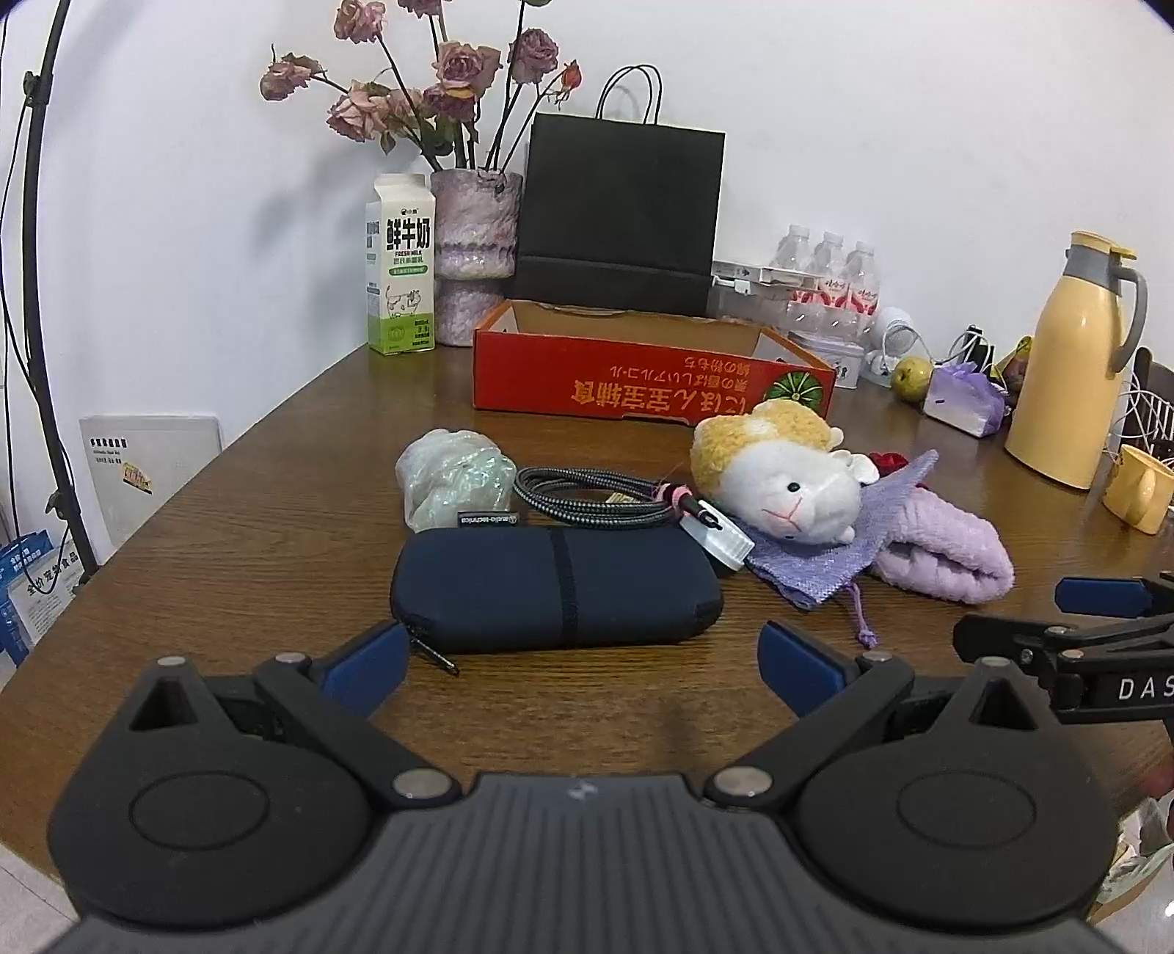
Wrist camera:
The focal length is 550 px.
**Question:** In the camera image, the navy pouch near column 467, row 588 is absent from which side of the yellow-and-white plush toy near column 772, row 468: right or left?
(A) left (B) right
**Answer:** B

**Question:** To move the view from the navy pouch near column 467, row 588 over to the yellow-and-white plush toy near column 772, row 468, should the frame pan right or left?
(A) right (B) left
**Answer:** A

